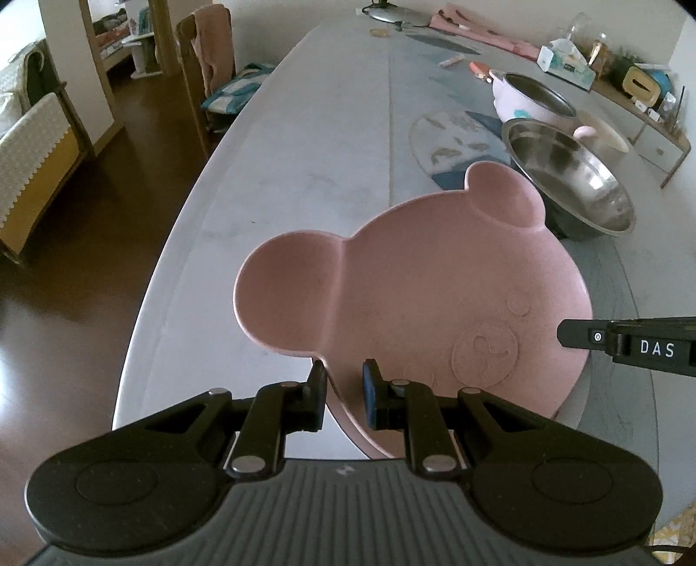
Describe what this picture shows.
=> A black gripper is at a pale table with a pink plate shaped like an animal's head in front of it, and bowls and other household items lie further back.
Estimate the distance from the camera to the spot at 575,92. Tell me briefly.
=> Estimated at 60 centimeters.
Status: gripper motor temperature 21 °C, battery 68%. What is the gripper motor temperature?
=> The gripper motor temperature is 21 °C.
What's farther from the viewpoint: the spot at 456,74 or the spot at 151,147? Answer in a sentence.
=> The spot at 151,147 is more distant.
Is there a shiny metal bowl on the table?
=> Yes, there is a shiny metal bowl on the table.
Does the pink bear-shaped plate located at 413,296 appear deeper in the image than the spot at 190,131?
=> no
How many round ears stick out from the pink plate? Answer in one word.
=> Two
